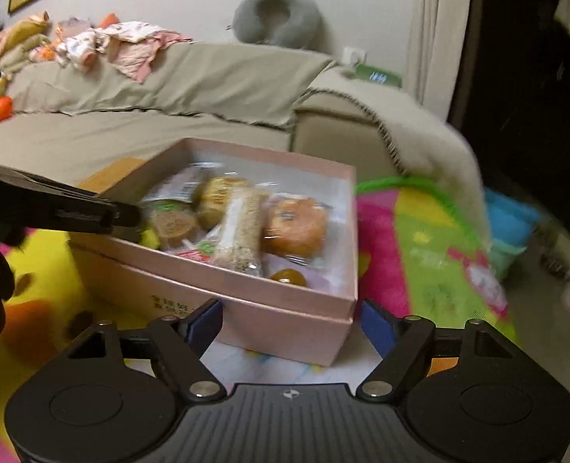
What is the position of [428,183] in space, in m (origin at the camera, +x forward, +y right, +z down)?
(0.346, 0.186, -0.063)

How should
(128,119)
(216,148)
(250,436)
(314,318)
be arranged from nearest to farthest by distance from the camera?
(250,436)
(314,318)
(216,148)
(128,119)

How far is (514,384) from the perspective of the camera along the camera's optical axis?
4.5 cm

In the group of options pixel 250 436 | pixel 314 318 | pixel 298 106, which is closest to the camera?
pixel 250 436

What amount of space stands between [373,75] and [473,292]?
0.781 metres

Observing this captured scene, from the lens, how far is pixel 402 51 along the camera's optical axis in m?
0.902

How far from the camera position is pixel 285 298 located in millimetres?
137

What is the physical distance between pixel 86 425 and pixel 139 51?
117.3cm

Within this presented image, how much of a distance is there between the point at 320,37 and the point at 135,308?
1.119m

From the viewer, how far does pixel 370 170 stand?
357mm

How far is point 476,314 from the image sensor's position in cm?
22.7

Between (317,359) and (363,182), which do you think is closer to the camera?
(317,359)

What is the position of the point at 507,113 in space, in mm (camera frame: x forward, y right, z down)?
(554, 577, -312)

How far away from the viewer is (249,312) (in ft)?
0.468

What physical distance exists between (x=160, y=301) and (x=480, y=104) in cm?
76.2

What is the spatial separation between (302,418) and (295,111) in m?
0.350

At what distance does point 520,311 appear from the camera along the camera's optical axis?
984 mm

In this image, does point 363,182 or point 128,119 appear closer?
point 363,182

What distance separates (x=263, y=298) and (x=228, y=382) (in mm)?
68

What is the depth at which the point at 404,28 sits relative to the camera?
846 millimetres

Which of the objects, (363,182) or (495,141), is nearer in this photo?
(363,182)

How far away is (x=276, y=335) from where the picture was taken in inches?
5.95

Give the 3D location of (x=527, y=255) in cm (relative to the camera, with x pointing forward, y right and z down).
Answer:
(140.4, 155.6, 14.8)
